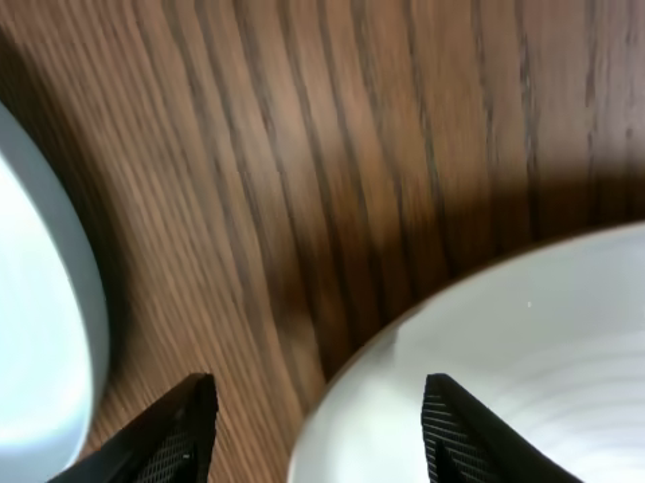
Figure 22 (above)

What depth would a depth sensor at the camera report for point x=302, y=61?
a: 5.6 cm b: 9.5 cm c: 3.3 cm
b

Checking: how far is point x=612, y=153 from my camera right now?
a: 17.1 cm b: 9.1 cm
b

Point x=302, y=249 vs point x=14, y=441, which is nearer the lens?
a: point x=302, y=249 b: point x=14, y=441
a

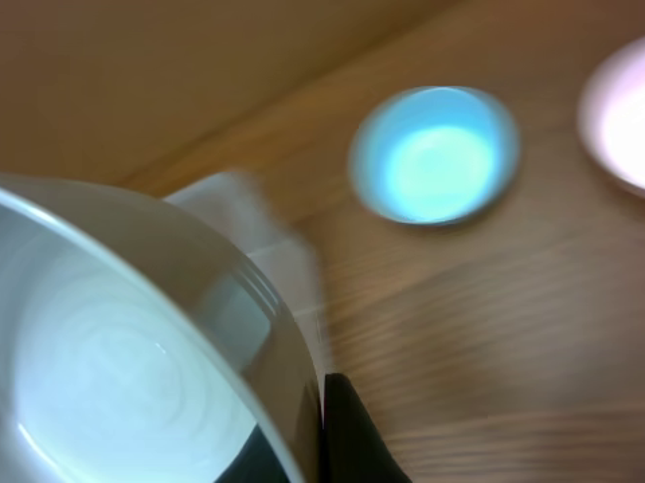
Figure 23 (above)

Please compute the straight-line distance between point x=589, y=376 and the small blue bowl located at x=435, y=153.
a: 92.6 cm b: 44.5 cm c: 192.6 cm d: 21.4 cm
d

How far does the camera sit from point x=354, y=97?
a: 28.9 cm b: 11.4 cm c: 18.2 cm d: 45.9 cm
d

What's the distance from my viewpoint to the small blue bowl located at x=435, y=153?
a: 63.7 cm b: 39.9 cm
b

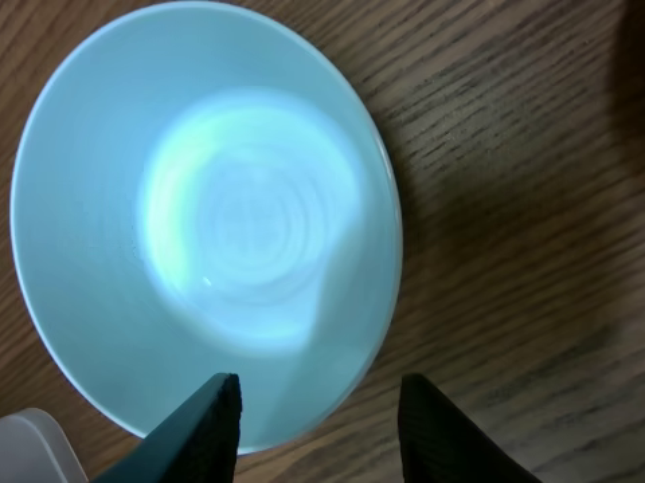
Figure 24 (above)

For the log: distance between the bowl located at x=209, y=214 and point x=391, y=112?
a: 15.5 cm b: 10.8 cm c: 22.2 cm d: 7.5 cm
d

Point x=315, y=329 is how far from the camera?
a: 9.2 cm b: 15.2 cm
b

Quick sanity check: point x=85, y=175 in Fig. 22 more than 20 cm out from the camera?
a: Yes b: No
b

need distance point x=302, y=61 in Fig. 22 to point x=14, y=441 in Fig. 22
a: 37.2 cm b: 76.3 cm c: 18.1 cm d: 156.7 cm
c

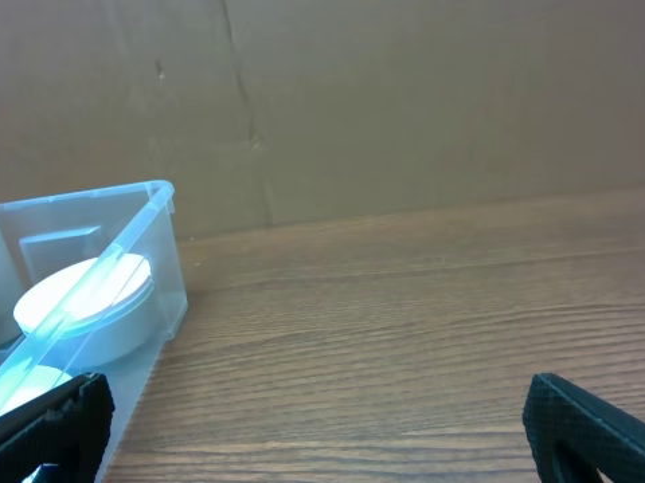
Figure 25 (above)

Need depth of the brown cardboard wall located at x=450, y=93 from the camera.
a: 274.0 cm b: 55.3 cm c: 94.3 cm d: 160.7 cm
b

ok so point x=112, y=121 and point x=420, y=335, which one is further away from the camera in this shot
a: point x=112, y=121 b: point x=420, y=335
a

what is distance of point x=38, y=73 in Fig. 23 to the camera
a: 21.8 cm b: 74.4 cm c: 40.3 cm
c

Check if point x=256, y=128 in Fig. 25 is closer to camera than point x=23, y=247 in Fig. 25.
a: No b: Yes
a

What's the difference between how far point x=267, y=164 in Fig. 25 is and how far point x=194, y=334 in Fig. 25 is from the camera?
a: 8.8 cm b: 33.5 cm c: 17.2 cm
c

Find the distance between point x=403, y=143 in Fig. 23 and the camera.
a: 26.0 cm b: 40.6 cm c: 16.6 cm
b

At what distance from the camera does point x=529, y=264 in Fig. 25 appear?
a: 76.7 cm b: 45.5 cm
b

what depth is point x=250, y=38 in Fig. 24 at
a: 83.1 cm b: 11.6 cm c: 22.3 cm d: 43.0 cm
b

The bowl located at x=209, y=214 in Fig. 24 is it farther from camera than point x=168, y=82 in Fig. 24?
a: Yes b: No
a

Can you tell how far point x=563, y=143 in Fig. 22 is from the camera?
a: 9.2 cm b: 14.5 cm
a

